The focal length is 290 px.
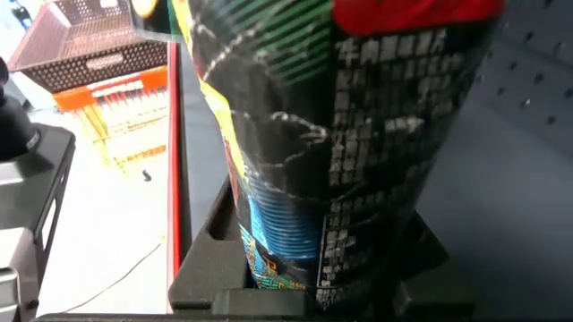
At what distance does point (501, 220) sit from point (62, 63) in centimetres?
81.5

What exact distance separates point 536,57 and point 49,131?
63.6 cm

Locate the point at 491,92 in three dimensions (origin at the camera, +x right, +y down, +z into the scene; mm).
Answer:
(206, -70, 287)

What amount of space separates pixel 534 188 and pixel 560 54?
10.7 centimetres

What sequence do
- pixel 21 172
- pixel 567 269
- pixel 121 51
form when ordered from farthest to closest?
pixel 121 51 → pixel 21 172 → pixel 567 269

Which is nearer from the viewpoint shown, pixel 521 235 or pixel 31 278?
pixel 521 235

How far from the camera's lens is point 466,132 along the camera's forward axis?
0.940ft

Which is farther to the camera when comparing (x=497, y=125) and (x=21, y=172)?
(x=21, y=172)

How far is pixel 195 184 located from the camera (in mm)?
245

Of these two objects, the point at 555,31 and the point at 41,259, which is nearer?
the point at 555,31

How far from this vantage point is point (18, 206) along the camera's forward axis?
1.199 ft

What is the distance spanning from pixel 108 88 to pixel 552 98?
798 millimetres

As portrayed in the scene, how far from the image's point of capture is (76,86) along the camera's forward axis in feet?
2.19

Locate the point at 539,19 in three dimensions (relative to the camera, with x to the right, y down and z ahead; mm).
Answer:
(207, -117, 235)

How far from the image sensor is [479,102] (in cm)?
30.5

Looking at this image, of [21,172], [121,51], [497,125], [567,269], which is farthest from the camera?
[121,51]

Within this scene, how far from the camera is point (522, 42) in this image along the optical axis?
251 mm

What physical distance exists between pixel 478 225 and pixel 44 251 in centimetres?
47.3

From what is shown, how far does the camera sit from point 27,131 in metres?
0.42

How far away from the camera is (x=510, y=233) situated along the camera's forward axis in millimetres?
210

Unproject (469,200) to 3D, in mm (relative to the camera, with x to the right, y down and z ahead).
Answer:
(149, 31, 234)

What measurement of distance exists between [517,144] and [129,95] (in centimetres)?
76.7

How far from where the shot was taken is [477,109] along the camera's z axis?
0.30m
